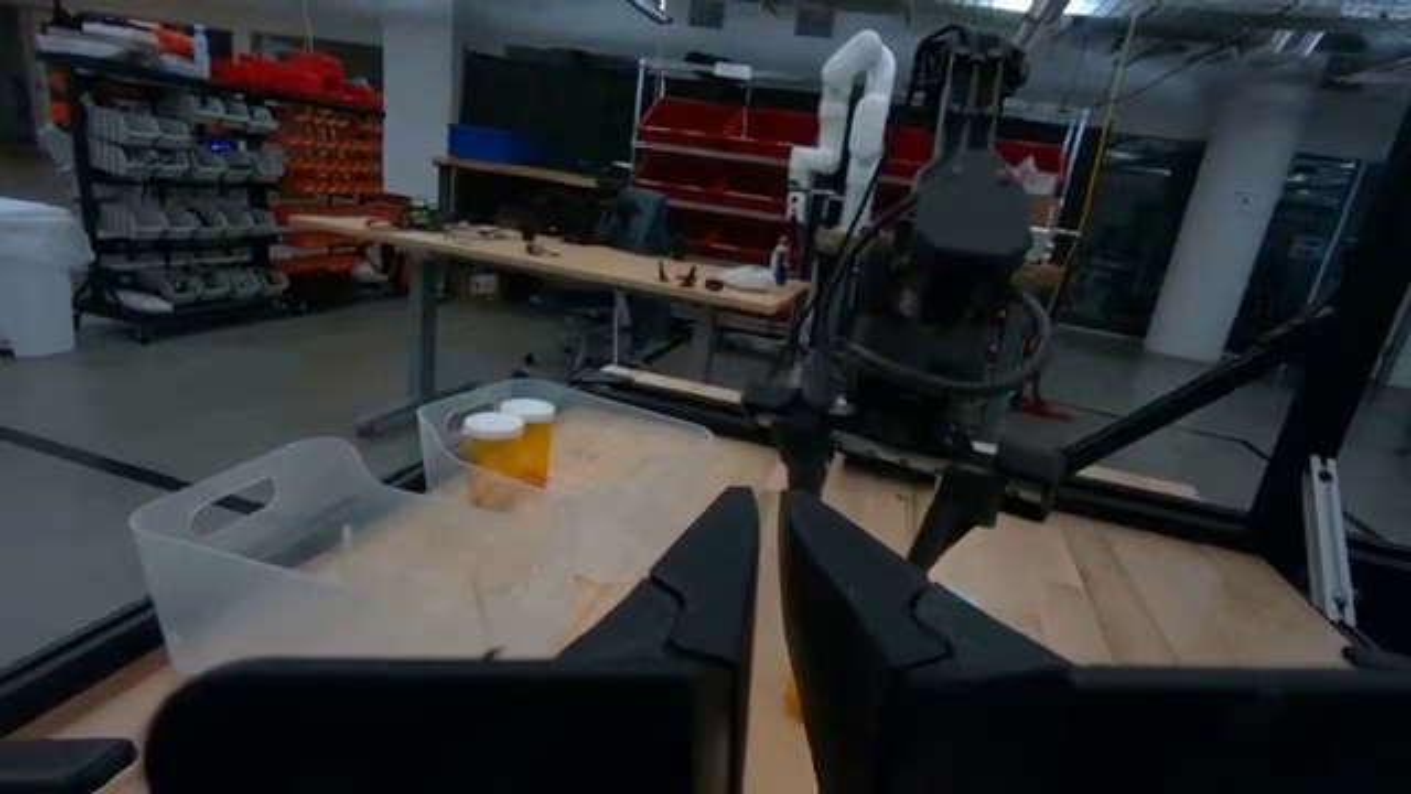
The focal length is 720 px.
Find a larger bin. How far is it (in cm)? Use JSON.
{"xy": [296, 594], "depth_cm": 32.5}
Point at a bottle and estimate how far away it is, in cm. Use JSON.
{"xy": [781, 250], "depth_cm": 260.9}
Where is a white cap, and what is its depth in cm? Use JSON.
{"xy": [488, 426], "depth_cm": 53.4}
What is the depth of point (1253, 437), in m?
3.92
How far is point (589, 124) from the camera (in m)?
4.49
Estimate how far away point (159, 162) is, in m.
3.36
